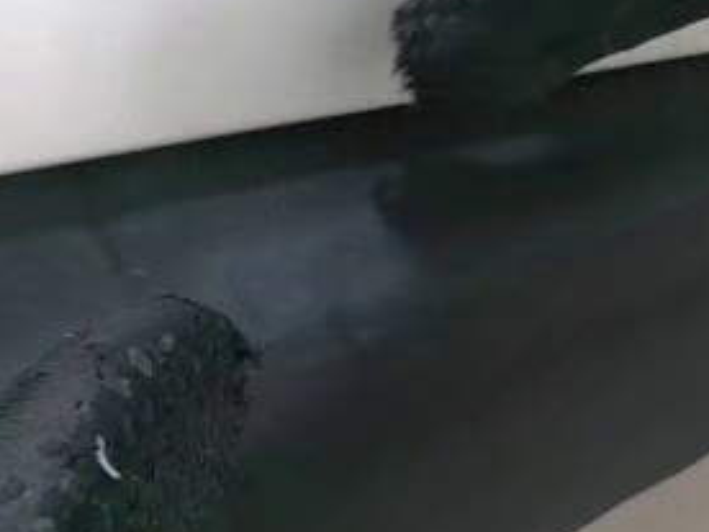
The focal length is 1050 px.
Q: Between the spot at pixel 502,340 and the spot at pixel 62,345, what's closest to the camera?
A: The spot at pixel 62,345
Q: What's the 3D distance the spot at pixel 579,278 to the spot at pixel 217,65?
A: Approximately 0.066 m
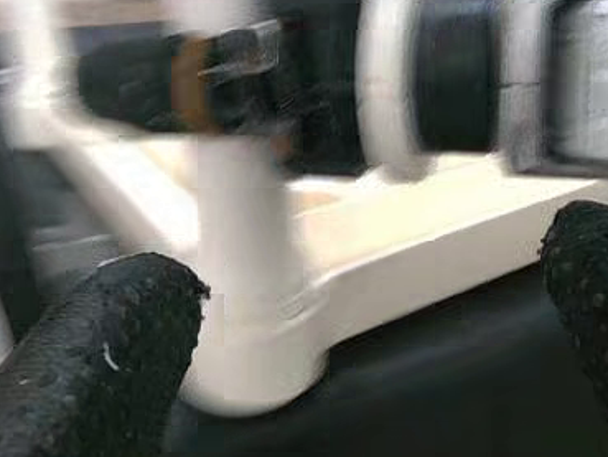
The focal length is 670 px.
Q: Between the spot at pixel 99,231 and the spot at pixel 266,111, what's closest to the camera?
A: The spot at pixel 266,111
Q: What's the 3D distance the spot at pixel 593,215 to the spot at pixel 99,231?
A: Approximately 0.331 m
